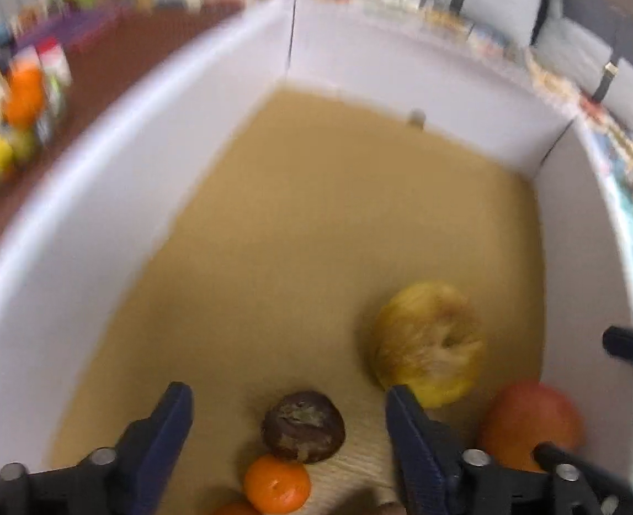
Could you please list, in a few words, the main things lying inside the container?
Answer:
wrinkled yellow fruit, reddish round fruit, dark brown round item, small orange fruit
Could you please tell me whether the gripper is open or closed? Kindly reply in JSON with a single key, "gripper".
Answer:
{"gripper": "open"}
Could you figure out which of the white box located at column 15, row 277 and the dark brown round fruit located at column 304, row 427 is farther away?
Answer:
the dark brown round fruit
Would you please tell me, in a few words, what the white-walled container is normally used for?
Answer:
holding or storing things
Along the viewing direction, how far away is the yellow fruit located at column 426, row 350?
Answer:
0.153 m
